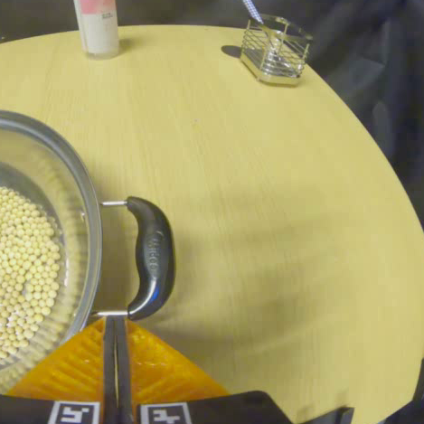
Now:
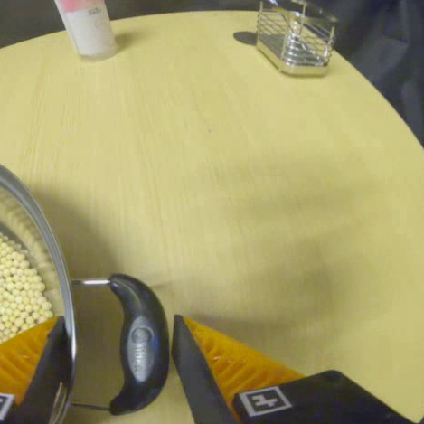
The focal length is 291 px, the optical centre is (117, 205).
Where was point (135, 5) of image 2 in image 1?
[141, 15]
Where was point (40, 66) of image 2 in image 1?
[49, 59]
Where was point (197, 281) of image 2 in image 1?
[185, 229]
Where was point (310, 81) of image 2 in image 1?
[284, 90]
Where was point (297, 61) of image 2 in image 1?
[274, 71]
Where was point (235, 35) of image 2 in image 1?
[223, 48]
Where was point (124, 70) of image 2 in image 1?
[125, 68]
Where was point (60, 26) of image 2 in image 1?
[72, 26]
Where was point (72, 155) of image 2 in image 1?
[80, 131]
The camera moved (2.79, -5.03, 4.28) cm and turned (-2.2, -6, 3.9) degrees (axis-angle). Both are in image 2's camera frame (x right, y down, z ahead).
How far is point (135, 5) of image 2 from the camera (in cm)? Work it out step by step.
Same point in image 1: (141, 15)
Lens distortion: too large to triangulate
Depth by eye ≈ 42.0 cm
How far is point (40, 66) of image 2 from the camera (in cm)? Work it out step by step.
Same point in image 1: (49, 59)
Lens distortion: too large to triangulate
Depth by eye ≈ 39.2 cm
